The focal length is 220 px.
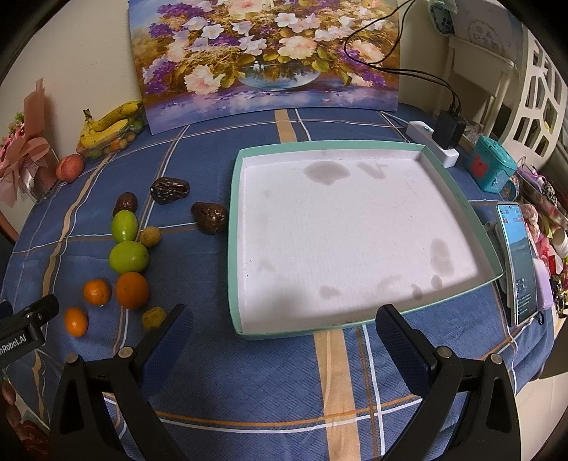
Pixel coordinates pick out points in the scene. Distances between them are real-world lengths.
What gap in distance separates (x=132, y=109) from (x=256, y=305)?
19.89 inches

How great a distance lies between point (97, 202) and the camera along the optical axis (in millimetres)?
280

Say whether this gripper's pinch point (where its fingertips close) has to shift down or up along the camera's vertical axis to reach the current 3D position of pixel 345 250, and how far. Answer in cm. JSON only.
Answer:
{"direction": "up", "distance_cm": 2.9}

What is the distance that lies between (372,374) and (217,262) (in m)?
0.178

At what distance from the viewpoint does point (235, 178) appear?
24.1 cm

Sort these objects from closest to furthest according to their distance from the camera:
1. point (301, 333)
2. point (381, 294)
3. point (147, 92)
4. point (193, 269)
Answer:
point (301, 333), point (381, 294), point (193, 269), point (147, 92)

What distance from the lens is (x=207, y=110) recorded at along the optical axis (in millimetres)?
381

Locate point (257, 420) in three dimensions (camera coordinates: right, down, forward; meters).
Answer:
(-0.020, 0.139, 0.129)

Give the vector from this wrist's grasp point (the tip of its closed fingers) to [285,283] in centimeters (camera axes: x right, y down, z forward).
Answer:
(0.2, 0.0, 6.4)

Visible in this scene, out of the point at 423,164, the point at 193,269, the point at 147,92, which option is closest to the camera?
the point at 193,269

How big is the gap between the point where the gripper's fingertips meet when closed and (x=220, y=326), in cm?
8.1

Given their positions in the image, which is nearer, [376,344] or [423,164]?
[376,344]

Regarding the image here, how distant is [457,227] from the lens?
215mm

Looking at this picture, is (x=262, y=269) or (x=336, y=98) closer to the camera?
(x=262, y=269)

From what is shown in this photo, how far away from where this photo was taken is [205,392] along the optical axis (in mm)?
142

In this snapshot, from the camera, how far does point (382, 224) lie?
8.78 inches

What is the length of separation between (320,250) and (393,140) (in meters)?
0.276

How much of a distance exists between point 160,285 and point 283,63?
43.8 cm

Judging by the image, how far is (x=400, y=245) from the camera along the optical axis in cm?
20.8

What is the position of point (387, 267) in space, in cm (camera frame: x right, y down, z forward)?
(10.3, 2.4, 19.6)

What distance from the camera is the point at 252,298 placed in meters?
0.188

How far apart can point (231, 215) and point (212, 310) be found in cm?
9.1

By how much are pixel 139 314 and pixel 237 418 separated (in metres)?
0.138

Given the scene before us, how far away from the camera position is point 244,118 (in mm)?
380

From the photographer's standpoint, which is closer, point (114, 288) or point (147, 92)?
point (114, 288)

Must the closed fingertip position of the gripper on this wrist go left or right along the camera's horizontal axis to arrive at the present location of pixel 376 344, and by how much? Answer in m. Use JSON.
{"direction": "right", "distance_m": 0.078}

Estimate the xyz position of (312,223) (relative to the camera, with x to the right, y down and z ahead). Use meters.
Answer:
(0.031, -0.021, 0.228)
